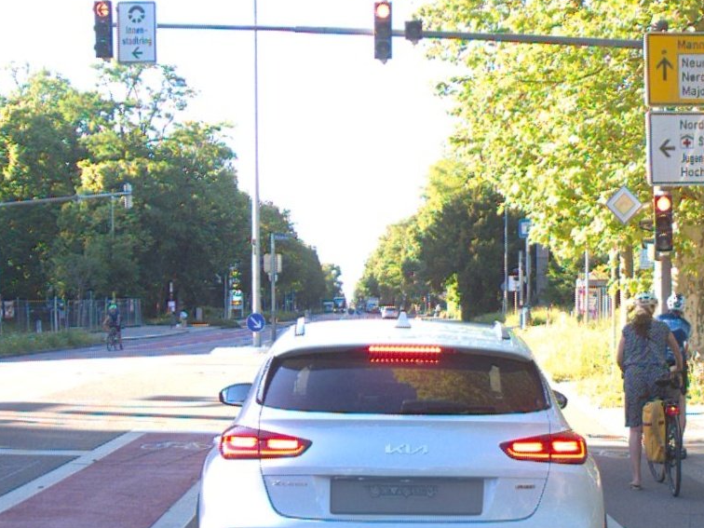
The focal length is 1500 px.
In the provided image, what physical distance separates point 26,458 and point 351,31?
9.37m

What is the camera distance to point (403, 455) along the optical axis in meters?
6.06

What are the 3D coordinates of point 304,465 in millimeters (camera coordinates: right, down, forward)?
(-190, 783, 6124)

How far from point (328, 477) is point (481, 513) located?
638mm

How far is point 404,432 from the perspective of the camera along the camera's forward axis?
6.09m

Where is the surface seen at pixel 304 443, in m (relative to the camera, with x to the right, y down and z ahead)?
(-0.20, 0.71, 6.19)

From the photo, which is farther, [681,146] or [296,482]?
[681,146]

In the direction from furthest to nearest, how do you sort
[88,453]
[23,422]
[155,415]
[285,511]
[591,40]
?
[591,40], [155,415], [23,422], [88,453], [285,511]

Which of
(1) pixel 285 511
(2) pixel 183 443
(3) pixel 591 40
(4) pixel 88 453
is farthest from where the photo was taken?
(3) pixel 591 40

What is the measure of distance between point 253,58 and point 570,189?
1017 inches

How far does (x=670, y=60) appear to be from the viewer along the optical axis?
72.7ft

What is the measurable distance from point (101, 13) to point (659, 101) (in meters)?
8.38

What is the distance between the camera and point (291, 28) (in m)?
22.8

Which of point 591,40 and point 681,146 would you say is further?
point 591,40

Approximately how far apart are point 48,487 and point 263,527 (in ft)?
24.6

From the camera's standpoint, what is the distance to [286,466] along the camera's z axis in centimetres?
611

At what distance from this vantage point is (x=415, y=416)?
6114 millimetres

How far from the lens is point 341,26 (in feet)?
75.0

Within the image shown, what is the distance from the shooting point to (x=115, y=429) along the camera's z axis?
1936 centimetres

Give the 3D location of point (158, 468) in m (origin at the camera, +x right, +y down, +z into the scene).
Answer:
(-1.88, 1.90, 14.70)

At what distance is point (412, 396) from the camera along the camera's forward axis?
6.19 meters

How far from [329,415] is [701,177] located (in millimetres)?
16936

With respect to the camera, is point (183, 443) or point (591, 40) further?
point (591, 40)
